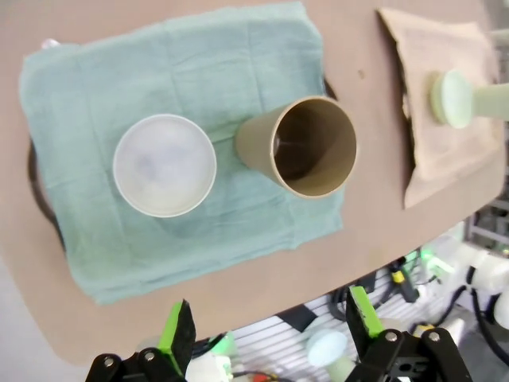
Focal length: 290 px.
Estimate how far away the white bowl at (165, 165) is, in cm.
35.7
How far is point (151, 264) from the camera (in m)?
0.384
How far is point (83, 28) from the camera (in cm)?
28.1
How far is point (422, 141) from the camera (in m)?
0.485
